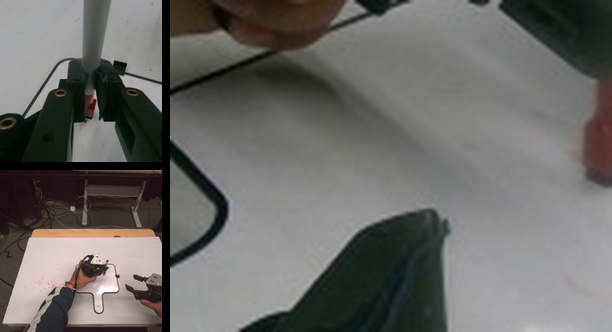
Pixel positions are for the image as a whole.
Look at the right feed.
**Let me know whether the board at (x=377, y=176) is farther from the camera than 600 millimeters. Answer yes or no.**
No

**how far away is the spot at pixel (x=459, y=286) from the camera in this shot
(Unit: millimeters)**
218 millimeters from the camera.

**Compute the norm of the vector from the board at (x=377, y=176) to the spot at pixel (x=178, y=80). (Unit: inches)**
They're about 4.0 inches apart.

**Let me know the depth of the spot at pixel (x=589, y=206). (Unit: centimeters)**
About 23.5 centimeters from the camera.

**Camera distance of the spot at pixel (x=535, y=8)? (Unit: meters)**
About 0.202 meters from the camera.

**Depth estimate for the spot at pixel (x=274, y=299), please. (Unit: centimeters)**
Estimated at 22.3 centimeters.

